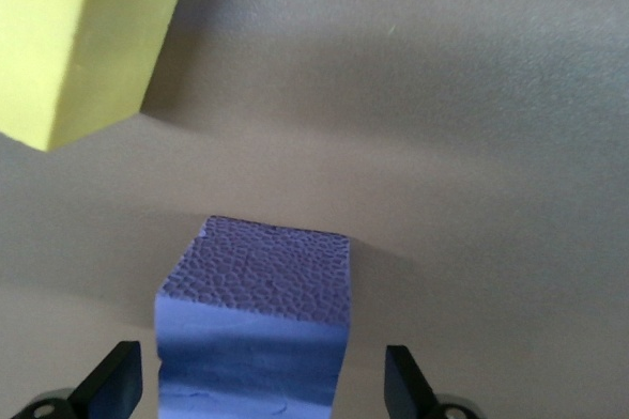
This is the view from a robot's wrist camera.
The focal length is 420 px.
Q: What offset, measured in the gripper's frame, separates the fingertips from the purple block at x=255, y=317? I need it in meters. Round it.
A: Left by 0.00 metres, up by 0.03 metres and back by 0.04 metres
